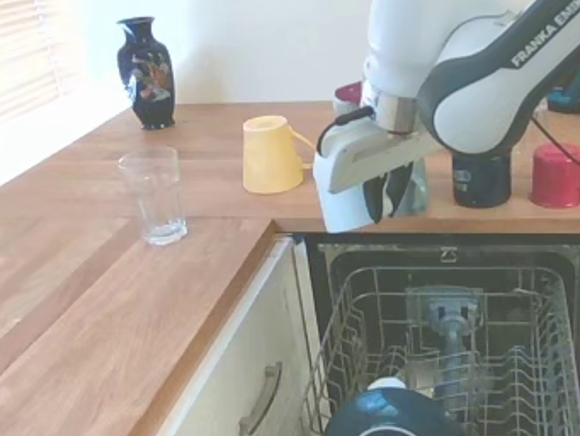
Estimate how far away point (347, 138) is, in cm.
71.8
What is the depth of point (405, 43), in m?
0.657
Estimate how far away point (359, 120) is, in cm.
73.1
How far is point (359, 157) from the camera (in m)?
0.749
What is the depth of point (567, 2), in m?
0.522
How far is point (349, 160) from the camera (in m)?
0.740
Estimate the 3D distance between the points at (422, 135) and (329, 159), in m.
0.126
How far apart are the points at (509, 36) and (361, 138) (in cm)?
23.0
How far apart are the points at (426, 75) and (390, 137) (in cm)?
9.9
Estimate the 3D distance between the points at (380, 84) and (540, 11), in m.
0.215
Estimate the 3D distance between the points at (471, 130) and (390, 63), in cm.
13.6
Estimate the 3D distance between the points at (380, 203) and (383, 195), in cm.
1.4
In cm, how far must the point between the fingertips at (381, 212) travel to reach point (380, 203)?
3.9
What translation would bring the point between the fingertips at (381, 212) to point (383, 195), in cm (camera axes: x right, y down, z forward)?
0.2, -2.3, -4.4
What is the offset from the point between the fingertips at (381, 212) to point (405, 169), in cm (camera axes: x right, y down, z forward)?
3.0, -5.5, -5.0
